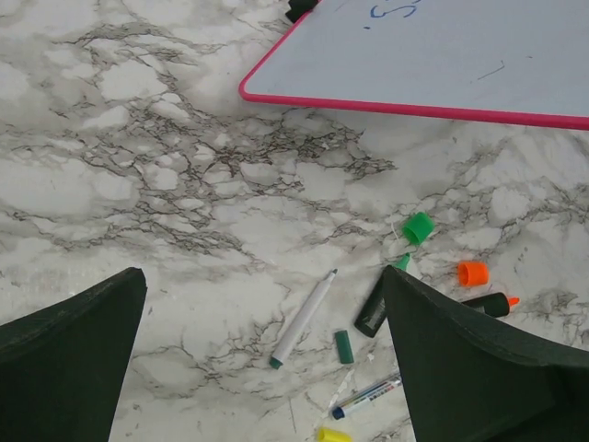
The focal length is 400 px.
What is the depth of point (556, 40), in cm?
26.1
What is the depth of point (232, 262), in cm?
36.7
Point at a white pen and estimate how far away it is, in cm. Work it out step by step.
Position in the image: (312, 303)
Edges: (272, 367), (332, 270)
Size in pixels = √((332 - 272)² + (367 - 270)²) = 114 px
True size ≈ 11.0 cm
Depth = focal length × true size / size in pixels = 400 × 11.0 / 114 = 38.6 cm
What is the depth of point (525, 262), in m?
0.50
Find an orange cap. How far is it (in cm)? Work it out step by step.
Position in the image: (472, 271)
Edges: (458, 273), (488, 273)
Size in pixels = 488 - 458 = 30 px
True size ≈ 3.3 cm
Depth = focal length × true size / size in pixels = 400 × 3.3 / 30 = 44.0 cm
